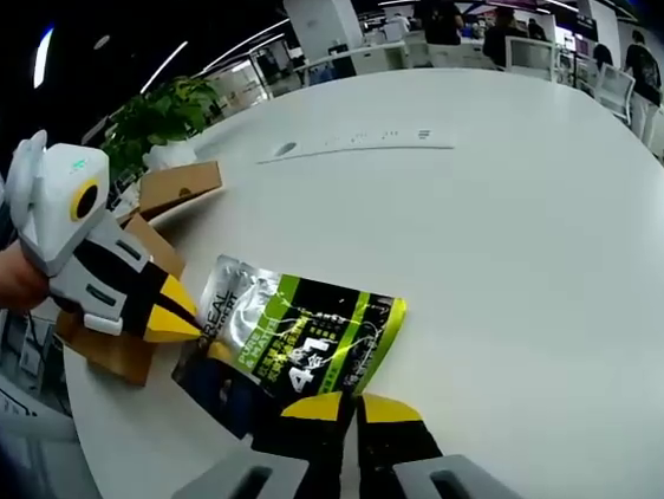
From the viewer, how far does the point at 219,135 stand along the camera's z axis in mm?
792

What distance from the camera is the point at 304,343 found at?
0.448 feet

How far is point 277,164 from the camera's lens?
1.156ft

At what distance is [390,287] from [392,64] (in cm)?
317.8

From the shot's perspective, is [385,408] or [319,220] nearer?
[385,408]

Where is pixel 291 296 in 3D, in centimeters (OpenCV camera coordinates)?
(-2.7, 3.0, 15.9)

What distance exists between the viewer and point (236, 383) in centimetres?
13.6

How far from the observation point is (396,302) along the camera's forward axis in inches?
5.28

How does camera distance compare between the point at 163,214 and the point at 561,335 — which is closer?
the point at 561,335

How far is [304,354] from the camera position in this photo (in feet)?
0.44

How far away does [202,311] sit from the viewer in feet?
0.59

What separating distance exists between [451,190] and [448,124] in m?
0.16

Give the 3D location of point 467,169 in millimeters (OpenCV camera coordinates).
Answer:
(129, -81, 210)

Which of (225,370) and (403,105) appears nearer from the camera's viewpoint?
(225,370)

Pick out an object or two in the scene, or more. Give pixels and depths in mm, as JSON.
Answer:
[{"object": "cardboard box", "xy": [158, 246], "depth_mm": 220}]

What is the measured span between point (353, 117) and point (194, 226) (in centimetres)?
31.3

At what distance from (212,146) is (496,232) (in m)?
0.81

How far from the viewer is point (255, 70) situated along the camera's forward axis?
468.6cm
